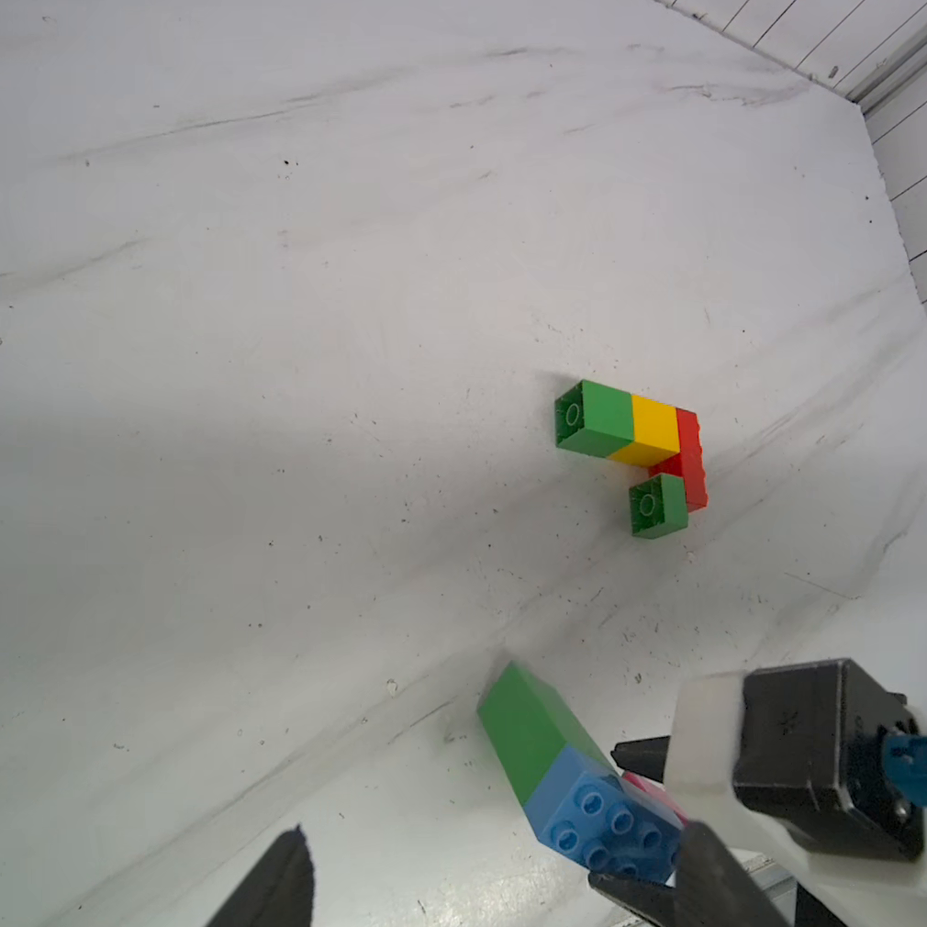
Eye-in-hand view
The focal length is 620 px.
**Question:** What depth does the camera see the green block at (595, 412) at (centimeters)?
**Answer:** 37.5 cm.

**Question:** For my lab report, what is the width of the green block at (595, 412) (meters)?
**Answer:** 0.048 m.

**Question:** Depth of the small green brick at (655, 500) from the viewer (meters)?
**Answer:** 0.394 m.

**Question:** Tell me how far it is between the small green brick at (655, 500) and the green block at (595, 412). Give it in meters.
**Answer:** 0.068 m.

